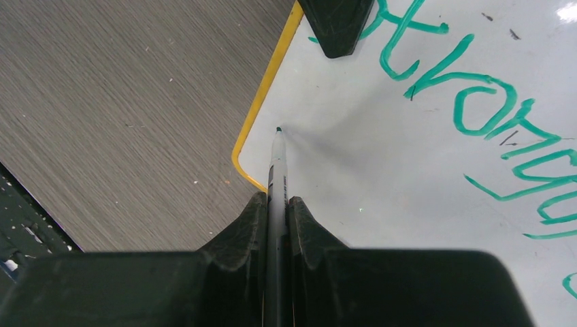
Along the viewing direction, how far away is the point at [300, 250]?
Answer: ~80 mm
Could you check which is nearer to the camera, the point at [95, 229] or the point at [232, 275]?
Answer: the point at [232, 275]
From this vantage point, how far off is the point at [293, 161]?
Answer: ~208 mm
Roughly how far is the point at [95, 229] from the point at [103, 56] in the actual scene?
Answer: ~161 mm
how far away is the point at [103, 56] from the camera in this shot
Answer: ~265 mm
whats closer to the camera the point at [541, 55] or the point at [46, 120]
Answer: the point at [541, 55]
